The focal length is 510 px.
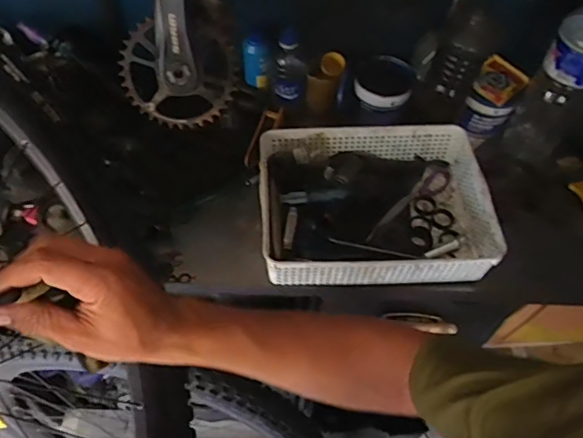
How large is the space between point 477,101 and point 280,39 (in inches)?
13.63

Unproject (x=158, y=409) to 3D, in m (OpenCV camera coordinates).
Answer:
(-0.154, 0.222, 0.610)

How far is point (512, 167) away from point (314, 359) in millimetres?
609

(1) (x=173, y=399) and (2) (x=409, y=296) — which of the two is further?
(2) (x=409, y=296)

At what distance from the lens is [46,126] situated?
58.6 centimetres

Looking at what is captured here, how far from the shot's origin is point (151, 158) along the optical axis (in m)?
0.818

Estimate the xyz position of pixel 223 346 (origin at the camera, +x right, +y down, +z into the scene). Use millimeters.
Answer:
(-56, 105, 432)

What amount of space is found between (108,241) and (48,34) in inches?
16.49

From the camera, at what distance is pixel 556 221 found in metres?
0.810

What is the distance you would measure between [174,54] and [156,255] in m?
0.303

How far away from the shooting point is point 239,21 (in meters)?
0.800

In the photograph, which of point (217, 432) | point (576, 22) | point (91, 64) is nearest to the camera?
point (576, 22)

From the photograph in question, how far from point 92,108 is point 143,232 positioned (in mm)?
259

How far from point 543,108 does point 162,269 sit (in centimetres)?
67.2

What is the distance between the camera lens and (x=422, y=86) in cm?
84.3

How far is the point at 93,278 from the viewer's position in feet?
1.211

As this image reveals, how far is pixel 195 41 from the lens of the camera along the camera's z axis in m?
0.592

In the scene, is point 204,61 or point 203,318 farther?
point 204,61

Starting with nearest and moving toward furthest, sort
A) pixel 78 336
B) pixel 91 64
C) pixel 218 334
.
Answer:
pixel 78 336 < pixel 218 334 < pixel 91 64

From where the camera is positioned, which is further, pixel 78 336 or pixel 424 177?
pixel 424 177

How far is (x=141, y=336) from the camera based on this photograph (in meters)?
0.398

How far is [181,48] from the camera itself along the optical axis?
581mm

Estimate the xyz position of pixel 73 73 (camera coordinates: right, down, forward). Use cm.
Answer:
(-36.0, -24.1, 84.1)
